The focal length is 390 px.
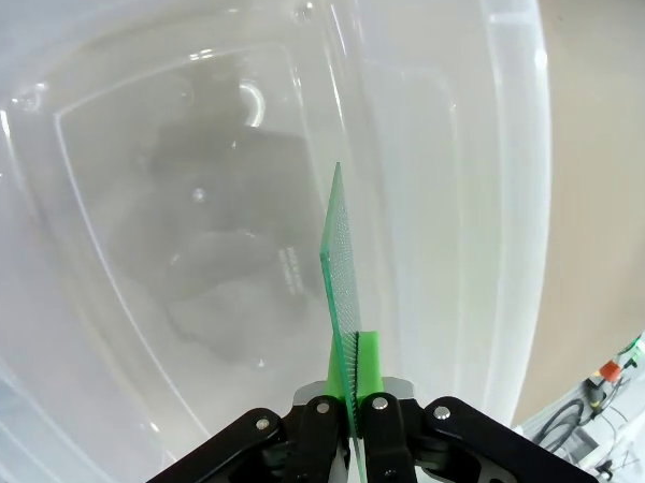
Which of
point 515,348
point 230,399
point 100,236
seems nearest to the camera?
point 515,348

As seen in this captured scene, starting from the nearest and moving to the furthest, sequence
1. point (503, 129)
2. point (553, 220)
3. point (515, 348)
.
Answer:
point (503, 129)
point (515, 348)
point (553, 220)

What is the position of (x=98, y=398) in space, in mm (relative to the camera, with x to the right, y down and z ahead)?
(-144, 100, 207)

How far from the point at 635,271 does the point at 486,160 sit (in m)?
0.397

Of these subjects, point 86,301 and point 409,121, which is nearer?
point 409,121

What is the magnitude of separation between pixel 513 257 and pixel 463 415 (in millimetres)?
60

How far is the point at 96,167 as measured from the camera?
0.519ft

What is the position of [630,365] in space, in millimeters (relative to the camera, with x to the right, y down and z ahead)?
(747, 296, 698)

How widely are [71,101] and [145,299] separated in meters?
0.109

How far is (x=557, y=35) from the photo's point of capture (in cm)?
20.3

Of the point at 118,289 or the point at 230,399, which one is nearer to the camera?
the point at 118,289

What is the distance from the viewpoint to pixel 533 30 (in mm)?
87

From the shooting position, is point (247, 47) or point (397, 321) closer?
point (247, 47)

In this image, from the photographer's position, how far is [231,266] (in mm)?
199

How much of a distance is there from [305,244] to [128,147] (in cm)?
10.3

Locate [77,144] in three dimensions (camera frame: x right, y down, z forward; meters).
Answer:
(-0.112, -0.045, 0.151)

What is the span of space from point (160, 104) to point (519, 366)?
194mm

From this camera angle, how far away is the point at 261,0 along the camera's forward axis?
151mm

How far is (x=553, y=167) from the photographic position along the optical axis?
245 millimetres

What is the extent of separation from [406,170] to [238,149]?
80 millimetres

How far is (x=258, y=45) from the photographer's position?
16.0 centimetres

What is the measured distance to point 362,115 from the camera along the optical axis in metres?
0.186

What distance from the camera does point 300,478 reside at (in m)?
0.078
